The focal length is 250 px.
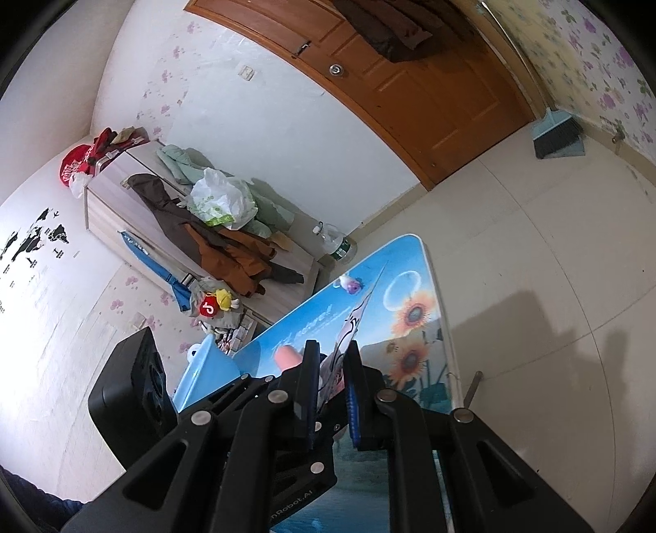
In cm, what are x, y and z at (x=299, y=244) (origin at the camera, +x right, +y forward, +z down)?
(-22.1, 191.2, -28.1)

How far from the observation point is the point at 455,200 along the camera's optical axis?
116.0 centimetres

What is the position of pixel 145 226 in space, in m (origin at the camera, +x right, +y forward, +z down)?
(-1.011, 1.095, -0.302)

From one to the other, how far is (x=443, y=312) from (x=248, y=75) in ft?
5.18

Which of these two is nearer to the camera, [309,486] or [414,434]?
[414,434]

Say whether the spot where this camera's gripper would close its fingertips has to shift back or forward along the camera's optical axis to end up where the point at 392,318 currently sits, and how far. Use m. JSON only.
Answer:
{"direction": "forward", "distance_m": 0.118}

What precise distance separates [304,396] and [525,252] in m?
0.93

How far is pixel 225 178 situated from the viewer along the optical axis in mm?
1264

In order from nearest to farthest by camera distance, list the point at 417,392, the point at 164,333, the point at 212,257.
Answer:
the point at 417,392, the point at 212,257, the point at 164,333

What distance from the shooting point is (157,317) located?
1.34 metres

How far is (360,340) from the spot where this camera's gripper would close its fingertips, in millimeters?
145

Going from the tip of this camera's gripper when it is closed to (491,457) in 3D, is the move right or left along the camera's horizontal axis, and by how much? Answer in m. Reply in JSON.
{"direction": "right", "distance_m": 0.046}

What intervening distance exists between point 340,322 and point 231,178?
1.36 metres

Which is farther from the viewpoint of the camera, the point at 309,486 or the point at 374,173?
the point at 374,173

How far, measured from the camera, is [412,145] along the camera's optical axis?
1.23 m

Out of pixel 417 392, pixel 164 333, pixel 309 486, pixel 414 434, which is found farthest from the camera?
pixel 164 333

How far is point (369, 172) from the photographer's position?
1.43 meters

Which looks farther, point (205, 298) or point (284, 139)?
point (284, 139)

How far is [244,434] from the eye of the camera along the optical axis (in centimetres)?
6.0

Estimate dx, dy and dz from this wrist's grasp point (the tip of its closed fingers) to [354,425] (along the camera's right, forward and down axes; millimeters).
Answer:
(7, -57, 11)

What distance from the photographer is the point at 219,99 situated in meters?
1.15

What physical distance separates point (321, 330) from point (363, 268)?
10.6 cm

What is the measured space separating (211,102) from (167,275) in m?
1.11

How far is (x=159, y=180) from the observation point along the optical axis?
1050 millimetres

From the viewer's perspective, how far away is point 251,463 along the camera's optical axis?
0.05 metres

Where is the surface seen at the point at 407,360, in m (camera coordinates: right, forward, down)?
(0.067, 0.198, 0.067)

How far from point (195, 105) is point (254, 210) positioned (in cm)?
89.8
